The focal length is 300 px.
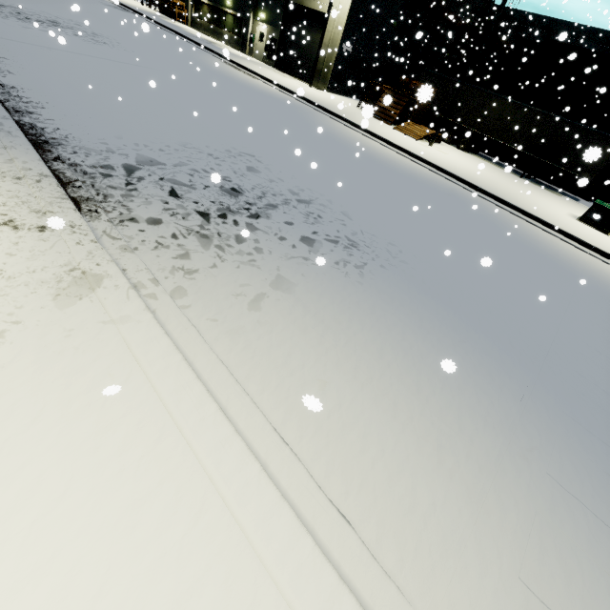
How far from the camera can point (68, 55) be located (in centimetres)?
1122

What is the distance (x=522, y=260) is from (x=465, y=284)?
380 cm

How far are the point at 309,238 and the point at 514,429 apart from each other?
15.0ft

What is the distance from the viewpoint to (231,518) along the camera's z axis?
86.9 inches

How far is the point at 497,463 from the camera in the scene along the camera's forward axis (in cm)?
354

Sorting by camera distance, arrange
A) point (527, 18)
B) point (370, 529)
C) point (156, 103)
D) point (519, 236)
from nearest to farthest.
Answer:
point (370, 529)
point (156, 103)
point (519, 236)
point (527, 18)

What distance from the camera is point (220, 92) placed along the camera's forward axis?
46.2 feet

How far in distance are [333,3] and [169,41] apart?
1223 cm

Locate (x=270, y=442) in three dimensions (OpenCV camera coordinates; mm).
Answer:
(-327, 1296, 2869)

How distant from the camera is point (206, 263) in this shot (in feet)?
15.3

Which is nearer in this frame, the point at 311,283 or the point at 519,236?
the point at 311,283

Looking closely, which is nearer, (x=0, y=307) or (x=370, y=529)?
(x=370, y=529)

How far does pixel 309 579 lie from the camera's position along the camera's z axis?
2.05m

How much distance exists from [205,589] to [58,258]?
360 centimetres

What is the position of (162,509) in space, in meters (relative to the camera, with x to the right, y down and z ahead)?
(-0.99, 1.42, 2.12)

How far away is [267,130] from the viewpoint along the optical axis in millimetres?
11602

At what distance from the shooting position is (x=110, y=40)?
51.6 feet

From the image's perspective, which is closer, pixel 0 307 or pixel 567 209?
pixel 0 307

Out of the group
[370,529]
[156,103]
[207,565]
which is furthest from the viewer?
[156,103]

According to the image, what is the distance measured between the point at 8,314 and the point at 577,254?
15436 millimetres

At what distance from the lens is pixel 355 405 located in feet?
11.7

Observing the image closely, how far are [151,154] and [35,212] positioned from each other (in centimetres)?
372

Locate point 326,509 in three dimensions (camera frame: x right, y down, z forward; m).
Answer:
(0.18, 1.74, 2.60)
